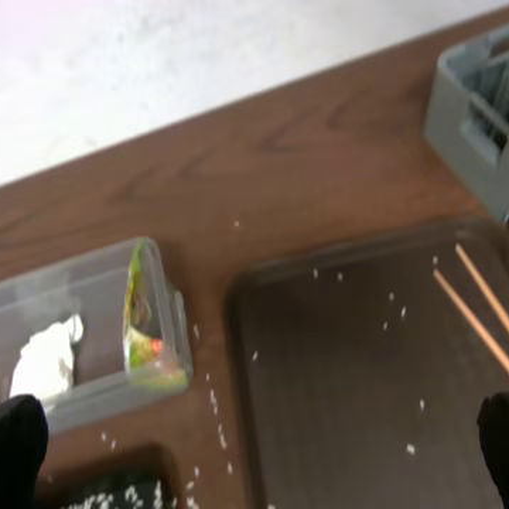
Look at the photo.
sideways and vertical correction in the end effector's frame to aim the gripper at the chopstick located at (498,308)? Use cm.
Aligning the claw with the chopstick located at (498,308) in the tool frame takes 22.0 centimetres right and 16.4 centimetres down.
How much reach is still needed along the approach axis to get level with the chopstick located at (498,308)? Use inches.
The chopstick located at (498,308) is 11.6 inches ahead.
